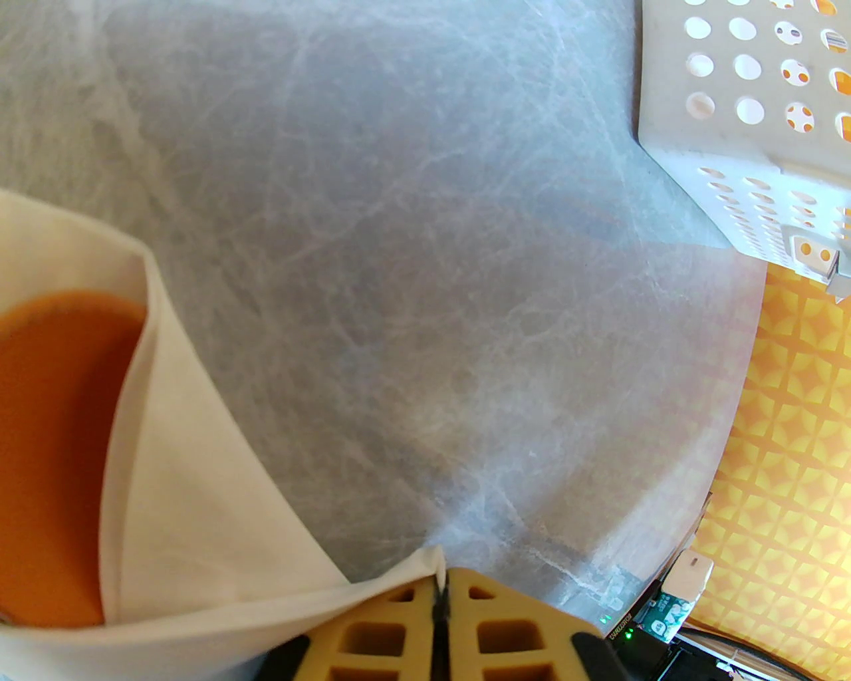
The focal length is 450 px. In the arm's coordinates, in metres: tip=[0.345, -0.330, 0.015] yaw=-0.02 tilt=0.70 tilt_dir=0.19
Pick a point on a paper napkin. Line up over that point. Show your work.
Paper napkin: at (199, 506)
Spot straight below the gripper: (395, 553)
Offset right in the image ≈ -0.039 m
Offset up in the image ≈ 0.034 m
Image right, in the arm's axes = (cos(yaw), sin(yaw)) = (cos(-0.02), sin(-0.02)) = (1.000, -0.020)
Image up, in the arm's axes = (-sin(yaw), cos(yaw)) = (0.020, 1.000)
Move = offset right * image right + offset up * image up = -0.039 * (1.000, -0.020) + 0.034 * (0.020, 1.000) = (-0.038, 0.035) m
Target = tip + move = (0.345, -0.330) + (-0.038, 0.035) = (0.307, -0.295) m
Distance to move = sqrt((-0.038)^2 + 0.035^2) = 0.052 m
Lined up before moving (within 0.02 m)? 0.052 >= 0.02, so no
